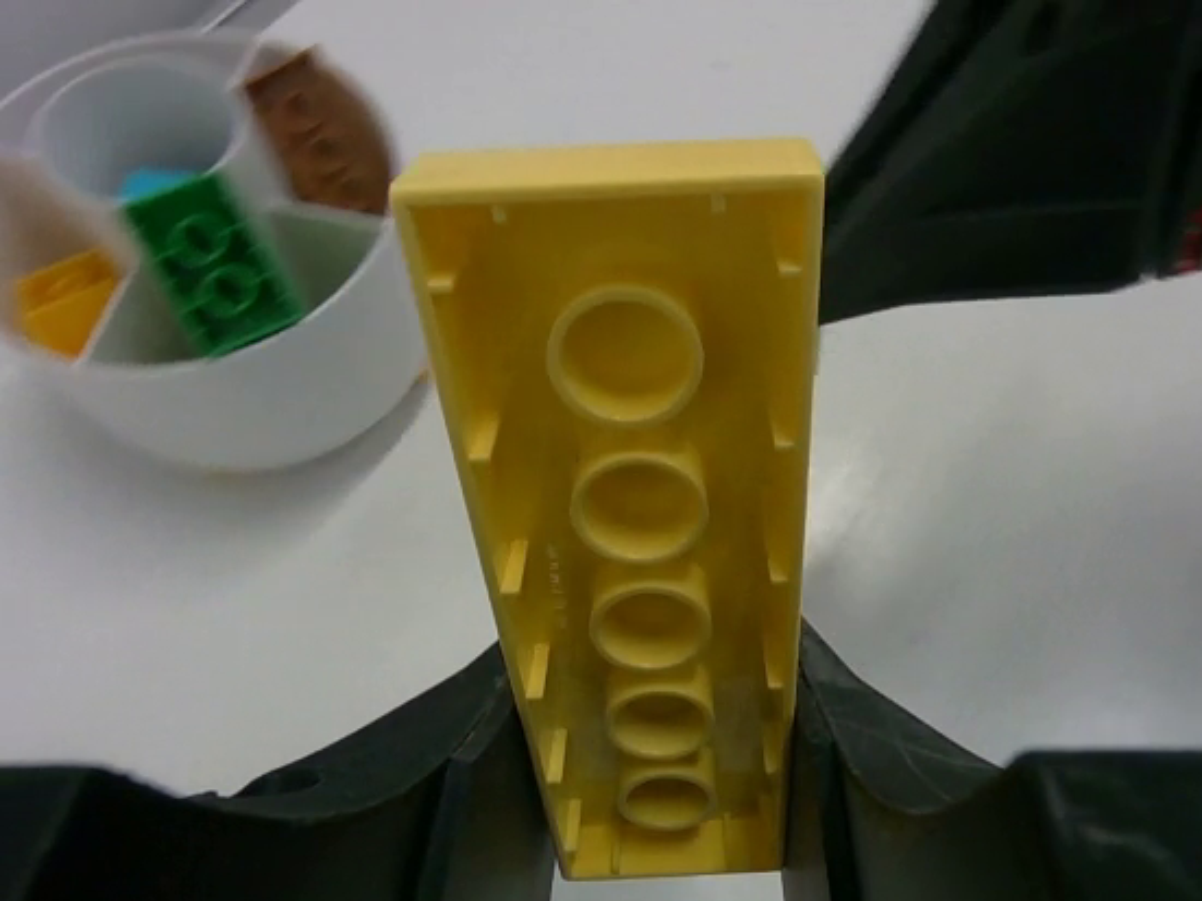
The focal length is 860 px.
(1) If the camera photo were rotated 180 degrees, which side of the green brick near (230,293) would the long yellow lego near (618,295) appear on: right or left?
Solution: left
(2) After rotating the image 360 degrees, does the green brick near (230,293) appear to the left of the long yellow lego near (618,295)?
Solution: yes
